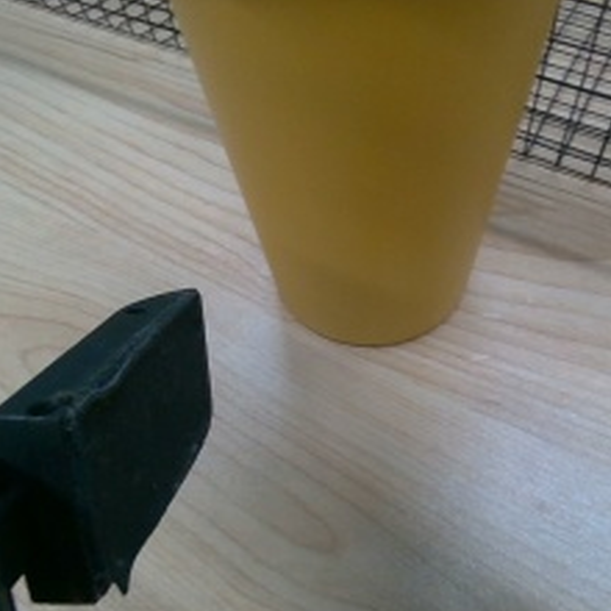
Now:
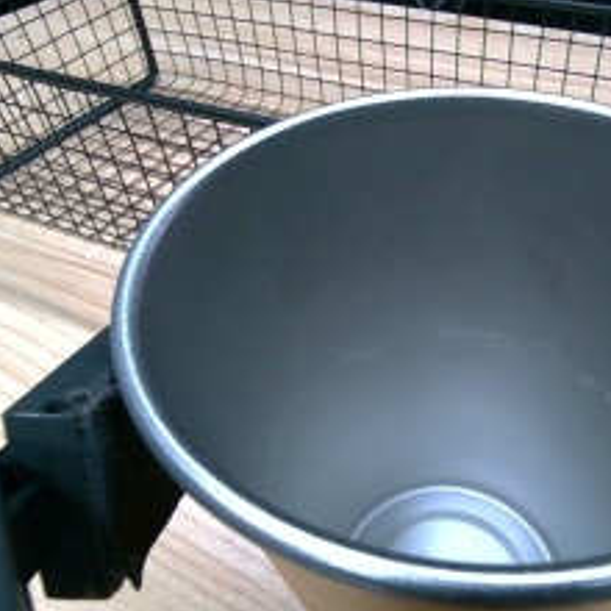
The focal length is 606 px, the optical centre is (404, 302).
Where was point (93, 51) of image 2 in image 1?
out of view
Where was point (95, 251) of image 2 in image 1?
[79, 28]
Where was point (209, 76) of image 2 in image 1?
out of view
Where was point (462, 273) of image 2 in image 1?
out of view
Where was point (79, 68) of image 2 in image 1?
out of view
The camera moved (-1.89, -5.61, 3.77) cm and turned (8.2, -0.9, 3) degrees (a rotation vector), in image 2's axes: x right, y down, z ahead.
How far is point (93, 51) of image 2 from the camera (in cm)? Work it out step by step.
Match in image 1: out of view, so can't triangulate
Depth ≈ 41.4 cm
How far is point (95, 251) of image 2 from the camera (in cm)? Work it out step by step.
Match in image 1: (79, 28)
Lens distortion: small
Without the rotation = (79, 28) rotated by (-8.2, 0.9, -3) degrees = (96, 144)
Parallax in y = 144 − 251 = -107 px
Pixels from centre = 144 − 302 = -158 px
Depth = (focal length × move down − pixels from centre × move ahead) / parallax = (606 × (-5.61) − (-158) × 3.77) / (-107) = (-3399.66 − (-595.66)) / (-107) = -2804 / (-107) = 26.2 cm
